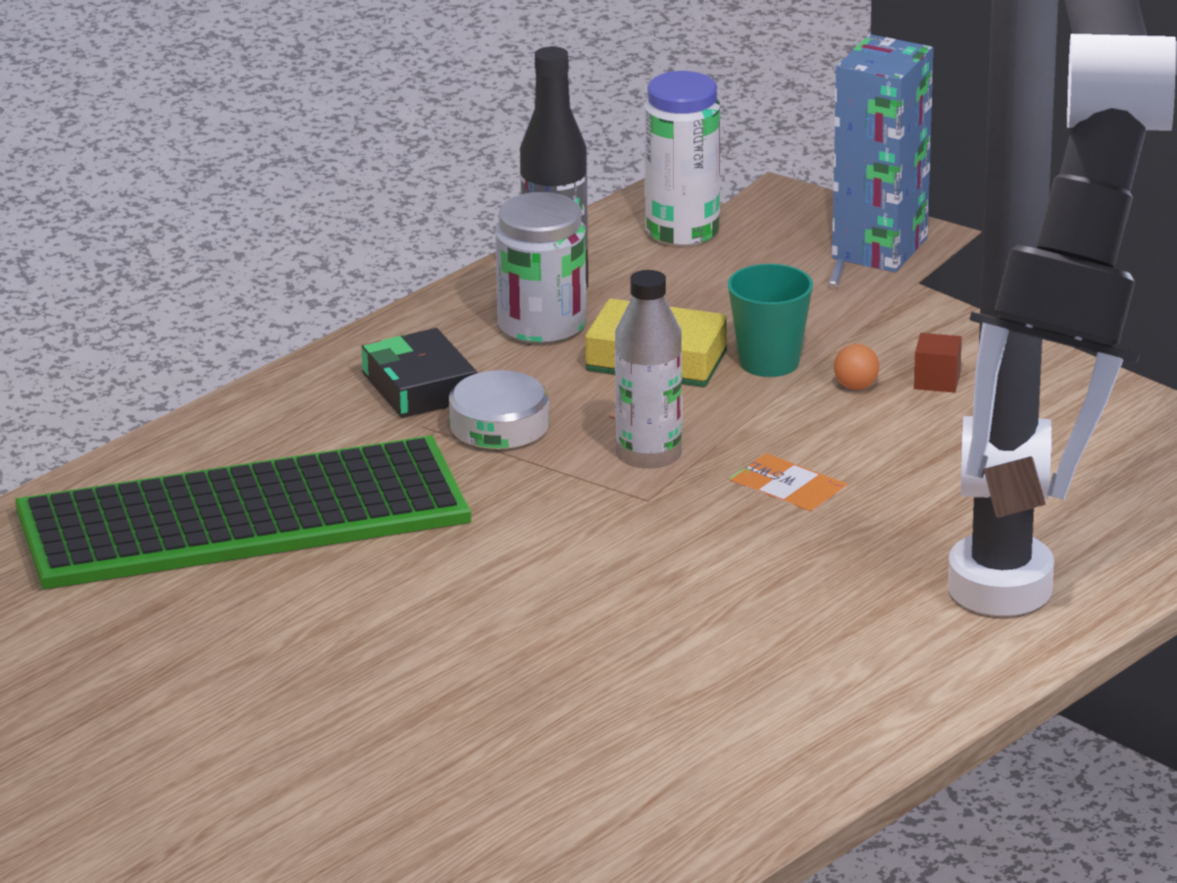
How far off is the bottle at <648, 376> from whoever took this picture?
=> 3.67 m from the camera.
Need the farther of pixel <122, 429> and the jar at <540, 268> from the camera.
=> Pixel <122, 429>, it's more distant.
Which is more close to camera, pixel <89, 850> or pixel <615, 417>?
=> Pixel <89, 850>, it seems.
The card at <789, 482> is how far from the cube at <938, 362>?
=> Close to 0.21 m.
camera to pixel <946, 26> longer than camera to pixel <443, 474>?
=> yes
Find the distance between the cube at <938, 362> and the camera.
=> It's roughly 3.81 m from the lens.
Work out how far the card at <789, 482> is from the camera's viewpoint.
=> It's 3.69 m away.
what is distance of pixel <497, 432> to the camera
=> I'd estimate 3.73 m.
